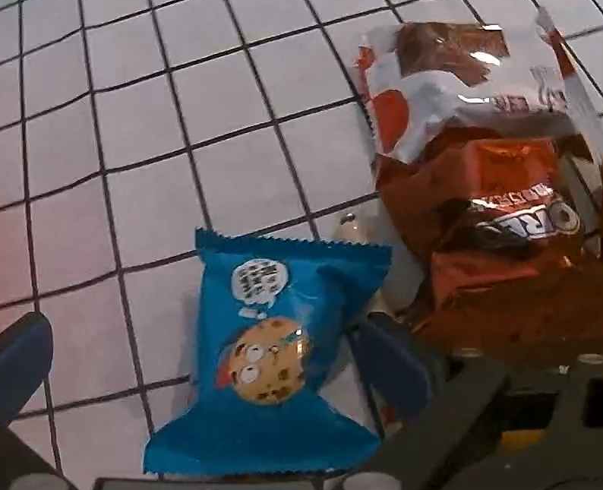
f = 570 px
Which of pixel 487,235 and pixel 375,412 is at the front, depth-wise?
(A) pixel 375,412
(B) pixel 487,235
B
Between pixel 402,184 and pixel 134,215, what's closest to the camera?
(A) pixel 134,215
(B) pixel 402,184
B
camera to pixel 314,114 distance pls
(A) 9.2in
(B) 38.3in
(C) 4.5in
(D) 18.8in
A
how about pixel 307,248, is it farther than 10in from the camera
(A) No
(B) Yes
A
